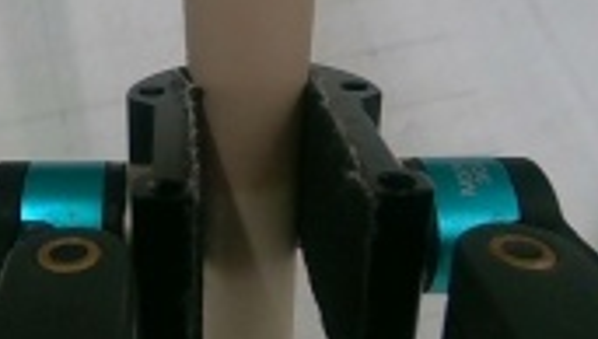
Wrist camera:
Q1. Say the depth of pixel (368, 120). Tell me briefly.
A1. It's about 0.089 meters away.

Q2. How far into the scene is pixel (232, 1), counting from the camera? Tell me briefly.
A2. I'd estimate 0.082 meters.

Q3. Work out how far pixel (246, 200) is from the camera's viewpoint. Tell me briefly.
A3. Approximately 0.099 meters.

Q4. Is pixel (508, 110) in front of pixel (162, 145), as seen from the camera? Answer yes or no.
A4. no

Q5. Need to know how much deeper pixel (351, 19) is than pixel (222, 166). Tell me briefly.
A5. That's about 0.143 meters.

